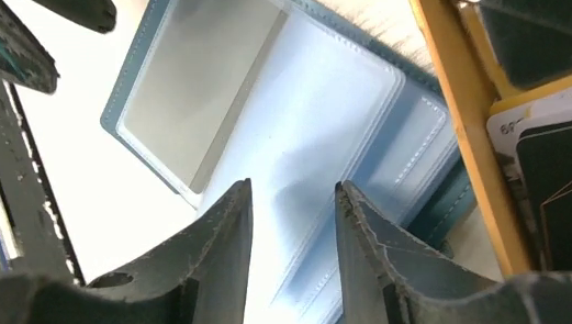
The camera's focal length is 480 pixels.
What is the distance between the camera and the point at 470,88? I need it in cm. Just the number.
12.4
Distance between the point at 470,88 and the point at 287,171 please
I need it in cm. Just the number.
7.2
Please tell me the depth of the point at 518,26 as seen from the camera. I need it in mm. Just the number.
125
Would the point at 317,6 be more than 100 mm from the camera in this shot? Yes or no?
yes
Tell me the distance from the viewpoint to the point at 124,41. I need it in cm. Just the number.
23.1
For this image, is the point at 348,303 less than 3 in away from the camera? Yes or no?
no
